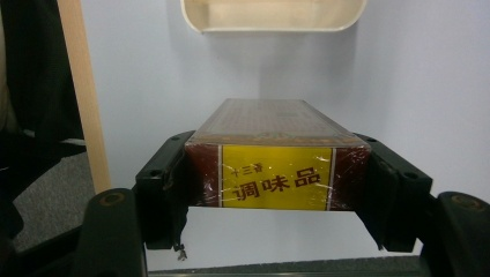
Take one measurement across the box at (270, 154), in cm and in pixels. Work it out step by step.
Physical size ≈ 5.8 cm
Edges: (187, 154), (368, 154)
Size in the image = 368 − 187 = 181 px
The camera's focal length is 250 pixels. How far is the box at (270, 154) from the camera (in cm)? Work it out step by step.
Depth = focal length × physical size ÷ size in the image = 250 × 5.8 ÷ 181 = 8.0 cm
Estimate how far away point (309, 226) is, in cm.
34.0
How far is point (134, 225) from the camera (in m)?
0.058
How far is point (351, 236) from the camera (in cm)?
34.6
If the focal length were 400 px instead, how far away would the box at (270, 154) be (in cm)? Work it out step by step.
Depth = focal length × physical size ÷ size in the image = 400 × 5.8 ÷ 181 = 12.8 cm
